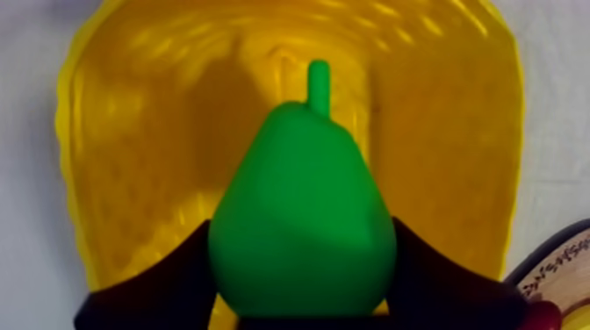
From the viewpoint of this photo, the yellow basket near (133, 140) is 0.15 m away.
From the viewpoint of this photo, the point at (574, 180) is 0.27 m away.
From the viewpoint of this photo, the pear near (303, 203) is 0.10 m away.
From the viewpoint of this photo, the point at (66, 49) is 0.20 m away.
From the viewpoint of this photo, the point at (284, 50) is 0.20 m away.
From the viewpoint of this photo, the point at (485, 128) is 0.15 m away.
